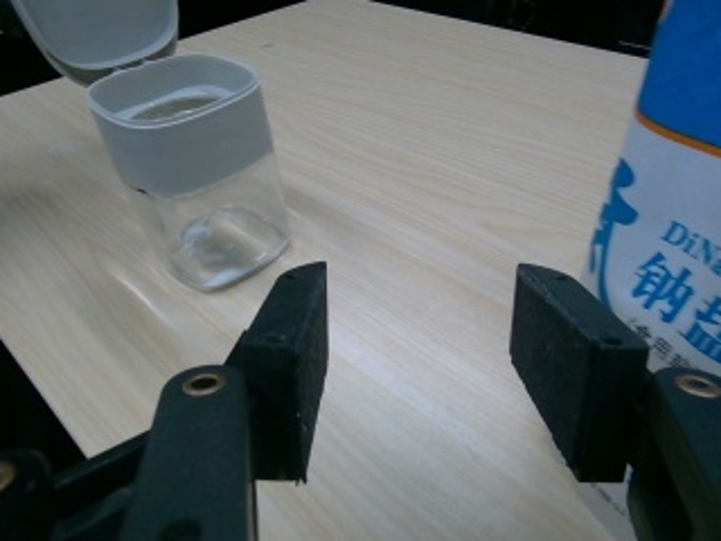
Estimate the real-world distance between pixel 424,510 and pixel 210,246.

That's roughly 16.8 centimetres.

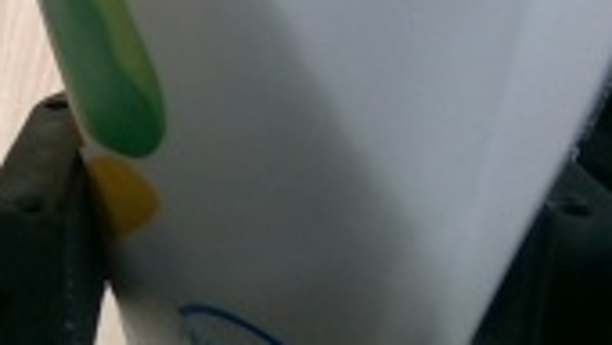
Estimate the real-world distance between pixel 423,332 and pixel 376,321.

That's roughly 0.5 centimetres.

